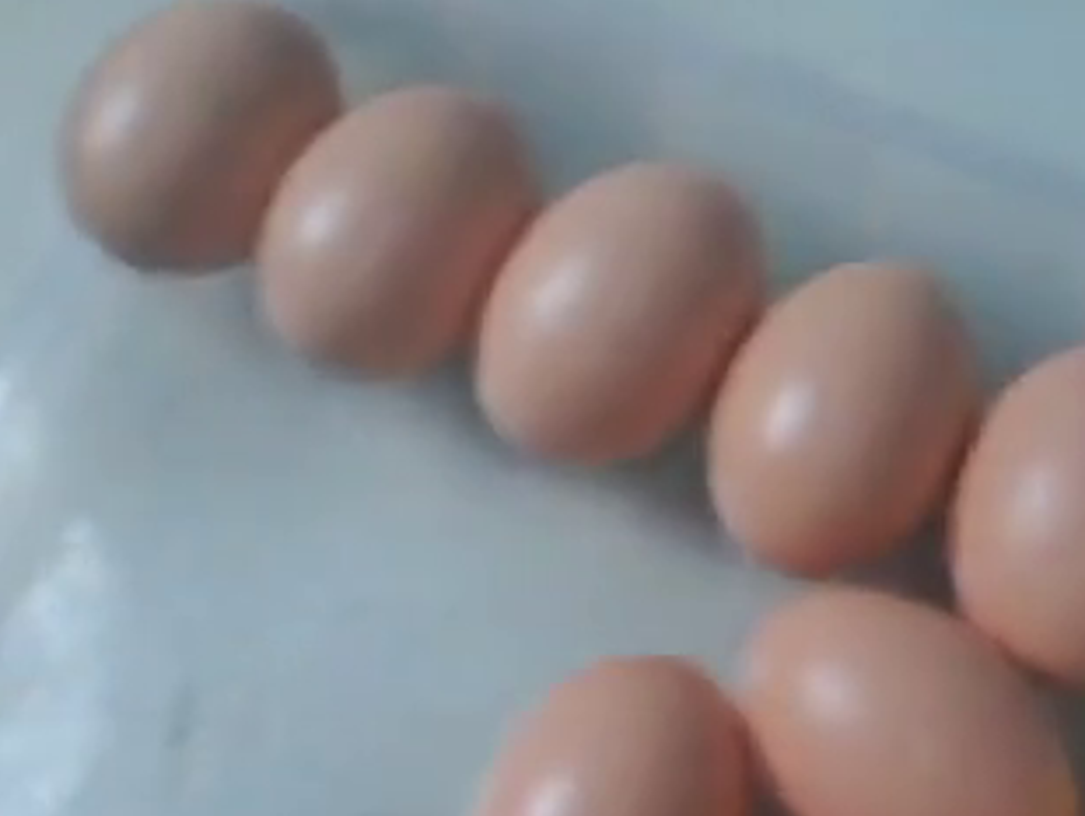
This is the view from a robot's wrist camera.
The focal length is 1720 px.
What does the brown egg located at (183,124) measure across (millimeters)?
About 39 millimeters.
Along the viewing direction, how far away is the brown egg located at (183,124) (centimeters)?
About 29.6 centimeters.
